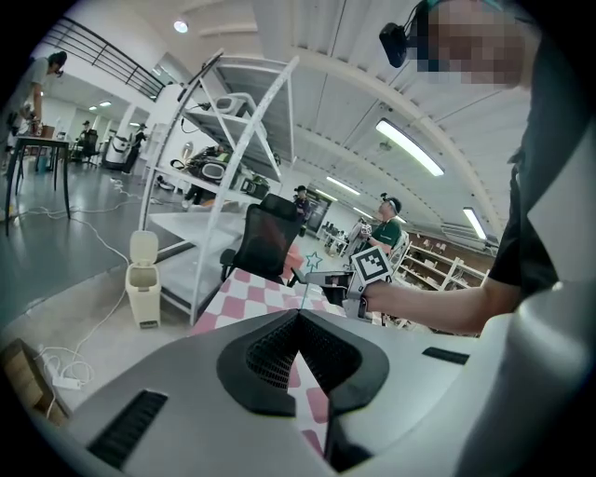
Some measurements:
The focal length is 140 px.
What's the distance from my viewpoint to the surface at [370, 155]? (in feet) Digits only.
8.5
depth from camera for the surface at [394, 156]
(in feet) Digits only.
7.1
In this image, which is closer: the surface at [375, 280] or the surface at [413, 268]?
surface at [375, 280]
If I'm looking through this camera, how far away is the surface at [426, 221]? (in feet) Digits only.
11.8
Work out how far the surface at [319, 181] is from the camera's viewpoint. (in feet) Digits only.
15.9
How much distance separates the camera from the surface at [401, 173]? (in feet) Digits only.
8.3
Say how far the surface at [413, 268] is from the surface at [319, 181]. (in feet) Digits only.
14.6
Kindly provide the distance between the surface at [394, 156] and the surface at [375, 280]. (in feet) Digits only.
10.1
